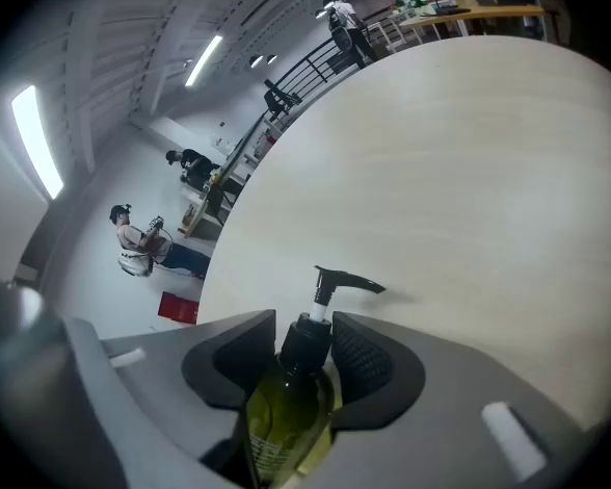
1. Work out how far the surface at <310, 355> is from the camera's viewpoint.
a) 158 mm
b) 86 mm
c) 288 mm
b) 86 mm
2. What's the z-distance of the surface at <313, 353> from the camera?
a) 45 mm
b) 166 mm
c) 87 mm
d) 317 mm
c) 87 mm
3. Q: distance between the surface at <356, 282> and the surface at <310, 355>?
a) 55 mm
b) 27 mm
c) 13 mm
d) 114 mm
a) 55 mm
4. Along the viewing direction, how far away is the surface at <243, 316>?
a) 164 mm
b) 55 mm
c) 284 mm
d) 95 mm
d) 95 mm
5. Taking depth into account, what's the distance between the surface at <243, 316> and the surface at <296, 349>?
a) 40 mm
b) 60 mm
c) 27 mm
a) 40 mm
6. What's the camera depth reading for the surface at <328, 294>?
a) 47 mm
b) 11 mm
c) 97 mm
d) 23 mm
c) 97 mm
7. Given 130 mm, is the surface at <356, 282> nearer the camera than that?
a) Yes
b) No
a) Yes
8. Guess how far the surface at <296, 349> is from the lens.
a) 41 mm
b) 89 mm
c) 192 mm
b) 89 mm
